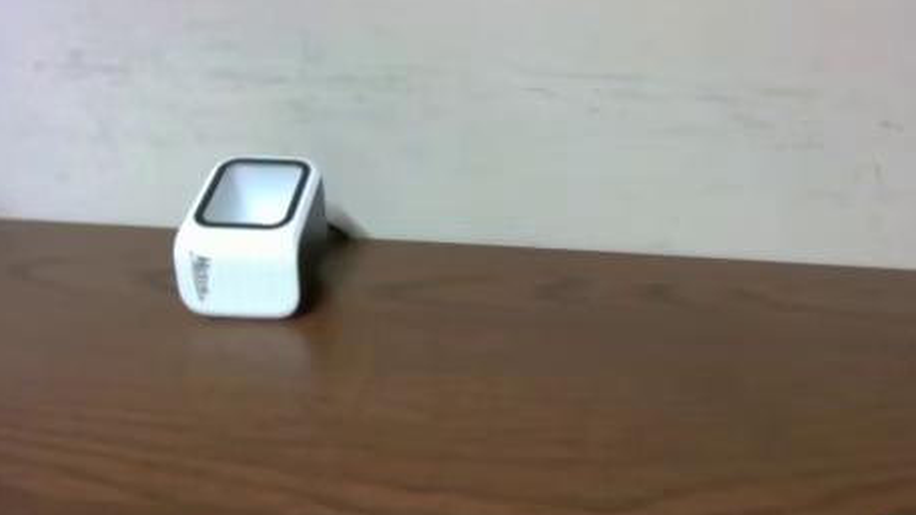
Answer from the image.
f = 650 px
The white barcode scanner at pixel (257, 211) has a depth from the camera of 48 cm.
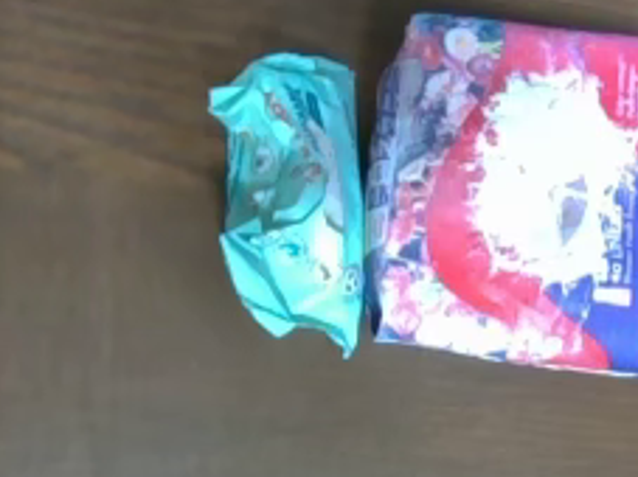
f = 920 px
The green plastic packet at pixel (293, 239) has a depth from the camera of 35 cm.
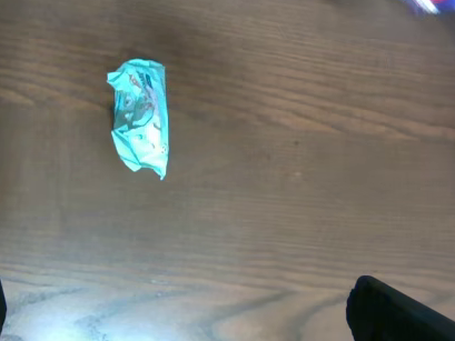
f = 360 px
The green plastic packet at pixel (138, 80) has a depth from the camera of 35 cm.
